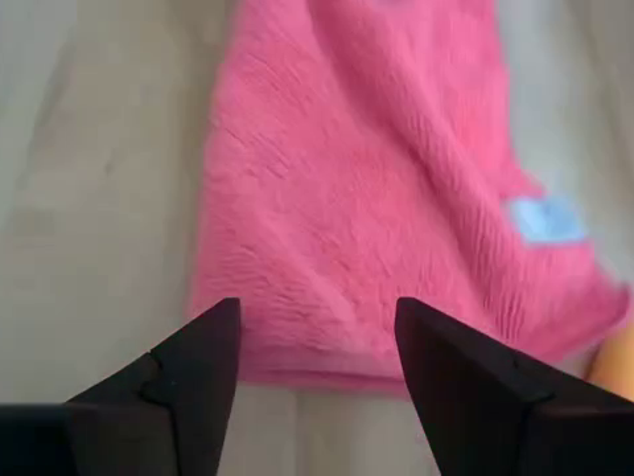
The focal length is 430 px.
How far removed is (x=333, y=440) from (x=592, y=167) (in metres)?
0.193

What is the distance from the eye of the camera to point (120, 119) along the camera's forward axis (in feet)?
0.461

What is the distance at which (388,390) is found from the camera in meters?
0.139

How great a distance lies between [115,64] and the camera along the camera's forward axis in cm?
14.8

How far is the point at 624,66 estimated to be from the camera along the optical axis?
0.278m

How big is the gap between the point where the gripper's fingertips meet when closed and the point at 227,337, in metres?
0.032

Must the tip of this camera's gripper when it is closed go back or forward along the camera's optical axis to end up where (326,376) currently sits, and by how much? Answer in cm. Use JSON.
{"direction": "forward", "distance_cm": 2.3}

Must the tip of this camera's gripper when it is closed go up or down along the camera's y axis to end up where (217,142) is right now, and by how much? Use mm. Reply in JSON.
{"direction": "up", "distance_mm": 52}

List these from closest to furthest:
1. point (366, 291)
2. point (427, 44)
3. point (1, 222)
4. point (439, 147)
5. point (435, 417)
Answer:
point (435, 417)
point (1, 222)
point (366, 291)
point (439, 147)
point (427, 44)

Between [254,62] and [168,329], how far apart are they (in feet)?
0.336

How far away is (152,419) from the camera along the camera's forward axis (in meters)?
0.050

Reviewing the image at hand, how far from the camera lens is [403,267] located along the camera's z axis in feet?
0.507

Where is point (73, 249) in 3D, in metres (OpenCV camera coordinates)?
(-0.071, 0.003, 0.120)

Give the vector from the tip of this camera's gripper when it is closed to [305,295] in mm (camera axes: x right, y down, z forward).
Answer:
(-6, -1, 22)

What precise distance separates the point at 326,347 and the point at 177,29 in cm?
13.2

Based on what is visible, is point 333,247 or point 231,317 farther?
point 333,247

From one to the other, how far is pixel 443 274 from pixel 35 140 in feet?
0.473

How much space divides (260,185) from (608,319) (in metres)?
0.145

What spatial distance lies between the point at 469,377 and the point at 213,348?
4.5 centimetres

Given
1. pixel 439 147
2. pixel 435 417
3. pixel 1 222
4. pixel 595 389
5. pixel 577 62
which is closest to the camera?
pixel 595 389

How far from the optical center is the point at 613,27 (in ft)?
0.960

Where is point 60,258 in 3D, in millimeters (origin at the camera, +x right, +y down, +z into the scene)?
(-73, 6, 117)

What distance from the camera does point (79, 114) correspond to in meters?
0.136

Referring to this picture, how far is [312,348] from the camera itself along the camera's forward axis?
0.423 feet

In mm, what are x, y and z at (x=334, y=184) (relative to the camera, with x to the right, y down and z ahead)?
(6, -19, 157)

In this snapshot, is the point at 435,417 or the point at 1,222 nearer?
the point at 435,417
